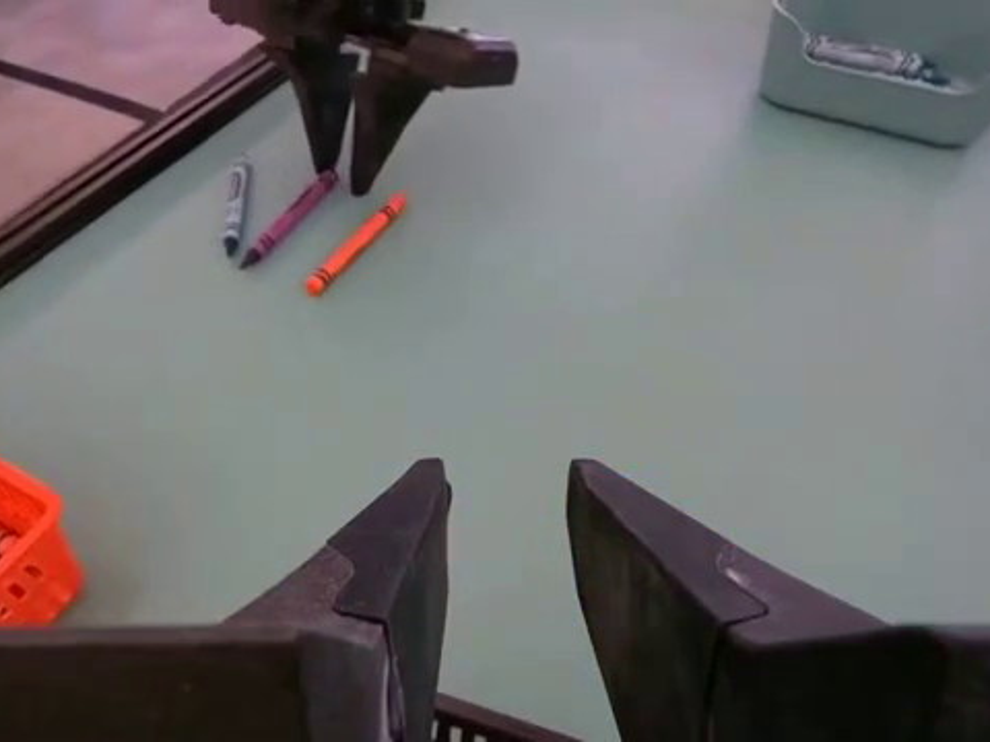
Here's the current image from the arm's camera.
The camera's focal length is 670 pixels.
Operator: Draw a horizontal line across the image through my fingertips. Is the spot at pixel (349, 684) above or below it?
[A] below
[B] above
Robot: [A]
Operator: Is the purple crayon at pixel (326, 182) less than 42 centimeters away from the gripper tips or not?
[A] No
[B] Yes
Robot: [B]
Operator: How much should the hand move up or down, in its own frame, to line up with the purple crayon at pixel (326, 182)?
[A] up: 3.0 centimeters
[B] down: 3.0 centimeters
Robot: [A]
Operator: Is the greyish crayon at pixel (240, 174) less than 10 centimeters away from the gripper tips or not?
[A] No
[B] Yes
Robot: [A]
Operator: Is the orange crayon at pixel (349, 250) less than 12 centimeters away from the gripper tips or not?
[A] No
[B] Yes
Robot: [A]
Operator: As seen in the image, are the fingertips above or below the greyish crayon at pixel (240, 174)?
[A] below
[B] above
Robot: [A]
